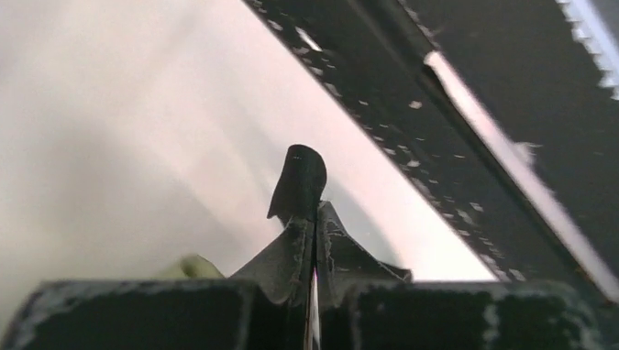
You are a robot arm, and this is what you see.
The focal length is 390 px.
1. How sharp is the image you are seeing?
Rather soft and blurry
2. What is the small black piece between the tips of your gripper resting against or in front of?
It is in front of a pale, whitish surface.
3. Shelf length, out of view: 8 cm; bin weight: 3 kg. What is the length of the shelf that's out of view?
8 cm
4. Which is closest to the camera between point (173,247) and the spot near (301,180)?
spot near (301,180)
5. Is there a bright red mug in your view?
No, there is no red mug in view.
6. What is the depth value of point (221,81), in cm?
23.9
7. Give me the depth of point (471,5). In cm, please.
19.7
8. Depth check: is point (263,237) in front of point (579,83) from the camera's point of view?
No
